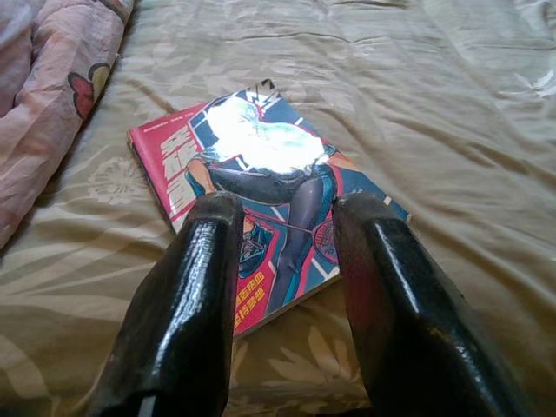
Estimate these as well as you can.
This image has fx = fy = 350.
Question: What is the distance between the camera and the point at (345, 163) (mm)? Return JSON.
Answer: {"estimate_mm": 279}

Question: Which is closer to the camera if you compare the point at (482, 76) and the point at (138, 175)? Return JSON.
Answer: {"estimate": "point at (138, 175)"}

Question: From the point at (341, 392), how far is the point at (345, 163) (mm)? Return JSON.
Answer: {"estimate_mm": 167}

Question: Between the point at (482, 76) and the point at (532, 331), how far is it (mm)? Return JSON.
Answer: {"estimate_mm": 291}

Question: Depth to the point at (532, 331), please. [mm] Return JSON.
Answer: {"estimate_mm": 237}

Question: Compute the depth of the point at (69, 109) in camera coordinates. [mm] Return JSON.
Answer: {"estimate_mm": 301}

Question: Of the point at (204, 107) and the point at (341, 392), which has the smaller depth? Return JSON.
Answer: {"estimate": "point at (341, 392)"}

